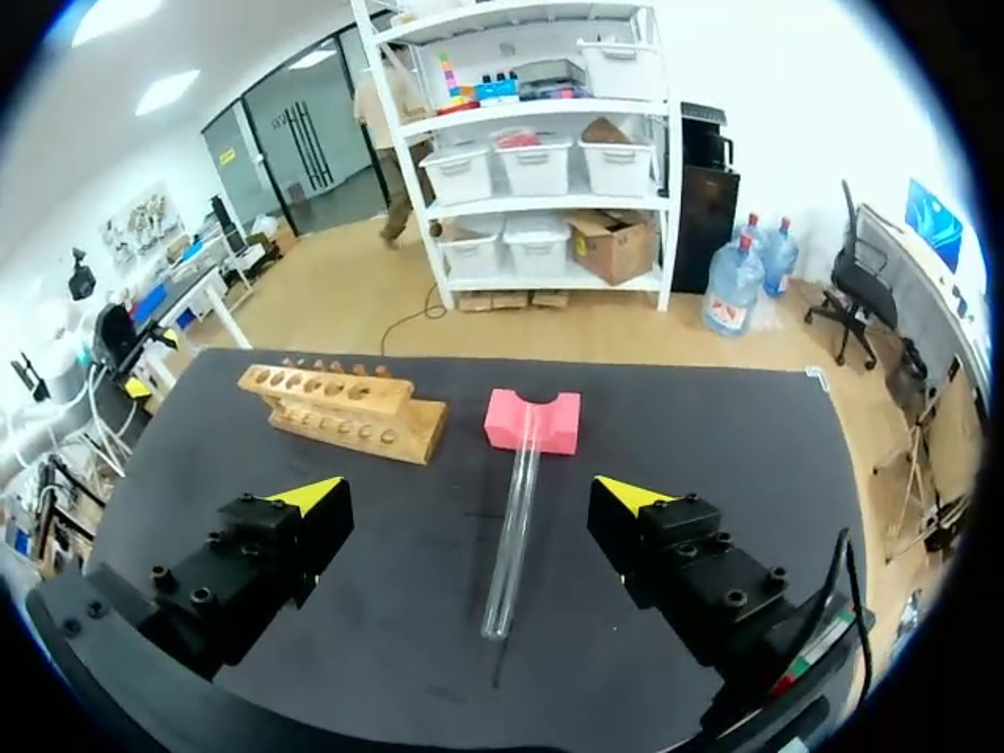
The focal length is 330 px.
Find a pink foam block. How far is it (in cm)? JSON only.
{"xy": [556, 416], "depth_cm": 27.7}
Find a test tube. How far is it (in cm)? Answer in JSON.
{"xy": [504, 589], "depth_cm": 21.2}
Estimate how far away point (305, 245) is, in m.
3.384
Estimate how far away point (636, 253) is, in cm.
132.9
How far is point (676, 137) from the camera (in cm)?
86.8
